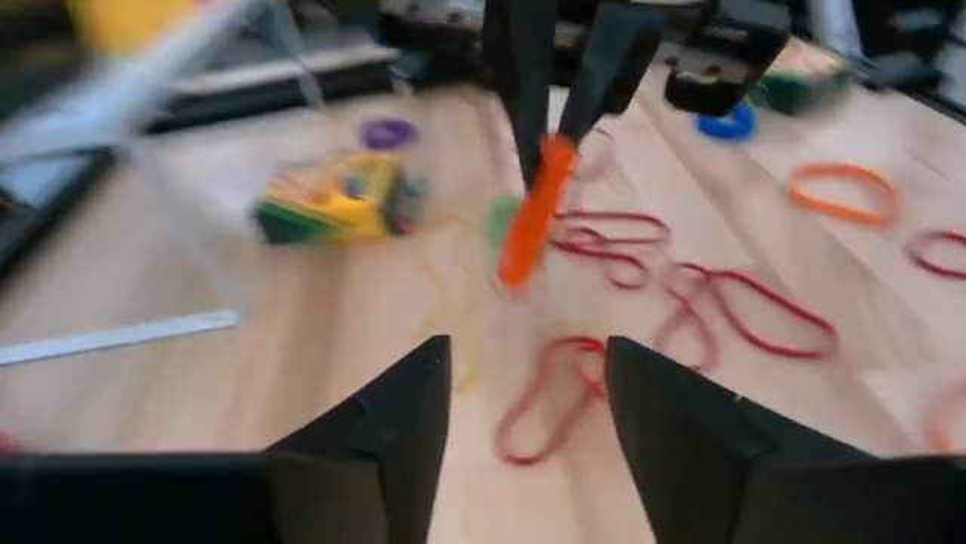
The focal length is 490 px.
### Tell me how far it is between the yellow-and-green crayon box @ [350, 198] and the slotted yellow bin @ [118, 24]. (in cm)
15.9 centimeters.

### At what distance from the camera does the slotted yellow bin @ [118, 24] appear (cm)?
27.4 centimeters.

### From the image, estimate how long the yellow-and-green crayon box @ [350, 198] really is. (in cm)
12.1 centimeters.

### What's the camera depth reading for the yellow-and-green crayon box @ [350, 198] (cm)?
34.1 centimeters.

